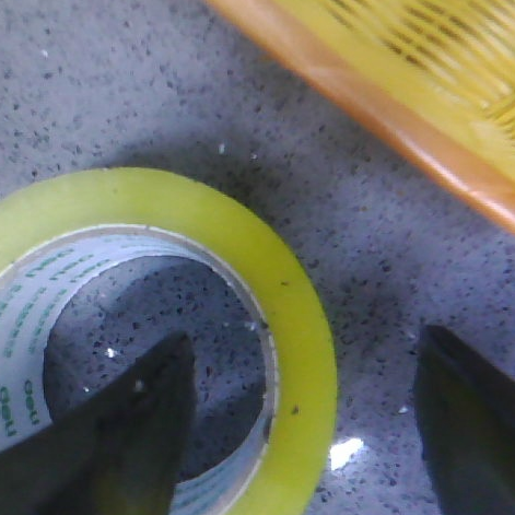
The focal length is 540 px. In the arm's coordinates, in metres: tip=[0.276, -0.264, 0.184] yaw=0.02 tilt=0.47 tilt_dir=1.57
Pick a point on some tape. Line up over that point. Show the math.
Tape: pixel (25, 256)
Where the gripper would land: (298, 381)
Error right in the image: about -0.068 m
Error up in the image: about 0.028 m
Image right, in the arm's axes = (cos(yaw), sin(yaw)) = (cos(0.02), sin(0.02)) = (1.000, 0.020)
Image up, in the arm's axes = (-sin(yaw), cos(yaw)) = (-0.020, 1.000)
Move = error right * image right + error up * image up = -0.068 * (1.000, 0.020) + 0.028 * (-0.020, 1.000) = (-0.069, 0.027) m
Target = tip + move = (0.276, -0.264) + (-0.069, 0.027) = (0.207, -0.237) m
Length of the move = sqrt((-0.069)^2 + 0.027^2) = 0.074 m
Lined up before moving (within 0.02 m)? 0.074 >= 0.02, so no
